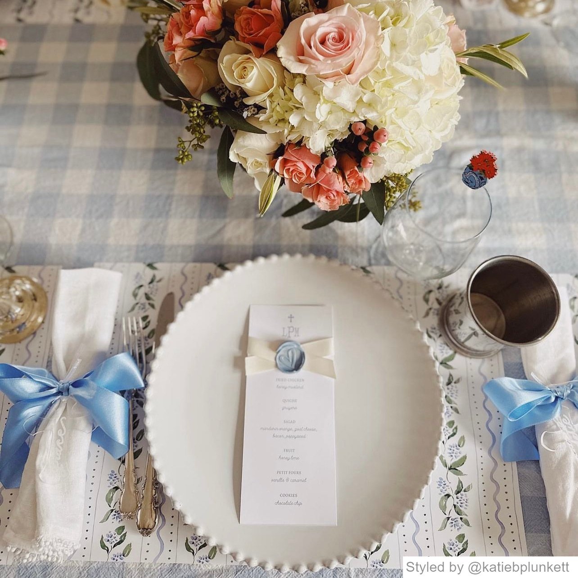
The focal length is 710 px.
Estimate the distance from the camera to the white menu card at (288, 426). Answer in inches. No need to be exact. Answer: 28
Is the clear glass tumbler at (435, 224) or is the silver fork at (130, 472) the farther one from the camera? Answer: clear glass tumbler
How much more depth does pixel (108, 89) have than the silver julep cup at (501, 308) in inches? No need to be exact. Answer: 6
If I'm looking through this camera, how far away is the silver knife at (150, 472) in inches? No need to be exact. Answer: 27
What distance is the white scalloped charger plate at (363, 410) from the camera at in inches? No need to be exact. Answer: 28
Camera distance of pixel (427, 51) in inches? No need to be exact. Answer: 23
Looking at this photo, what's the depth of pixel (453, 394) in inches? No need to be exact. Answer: 29
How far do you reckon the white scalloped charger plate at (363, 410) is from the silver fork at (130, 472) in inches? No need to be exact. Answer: 9
